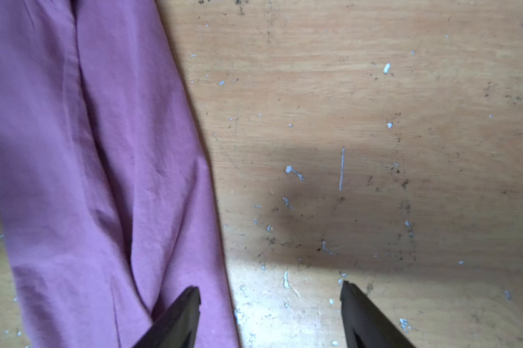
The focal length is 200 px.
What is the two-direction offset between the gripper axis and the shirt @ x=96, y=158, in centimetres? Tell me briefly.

Move 13.3 centimetres to the left and 3.1 centimetres up.

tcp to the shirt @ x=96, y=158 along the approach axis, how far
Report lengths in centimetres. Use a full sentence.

The approach-axis offset between the TCP and the shirt @ x=96, y=158 is 8.8 centimetres.

